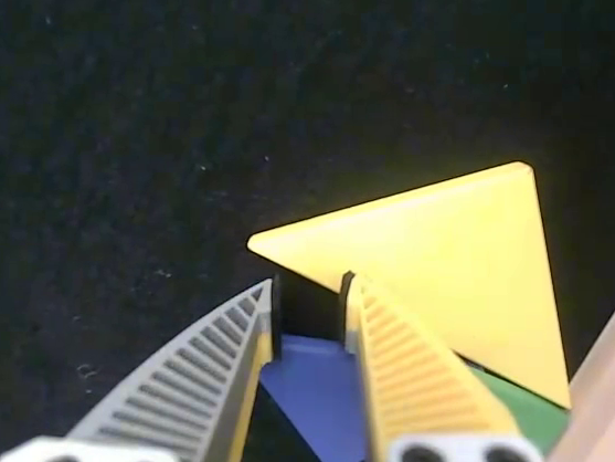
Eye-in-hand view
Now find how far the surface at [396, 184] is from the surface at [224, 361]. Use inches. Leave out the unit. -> 2.2
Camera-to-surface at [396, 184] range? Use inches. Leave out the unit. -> 4.7
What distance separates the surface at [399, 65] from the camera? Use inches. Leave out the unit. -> 4.5
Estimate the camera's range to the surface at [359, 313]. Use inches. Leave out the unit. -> 4.2
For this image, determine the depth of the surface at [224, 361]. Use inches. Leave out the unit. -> 3.8
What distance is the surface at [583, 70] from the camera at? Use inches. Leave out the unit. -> 4.6
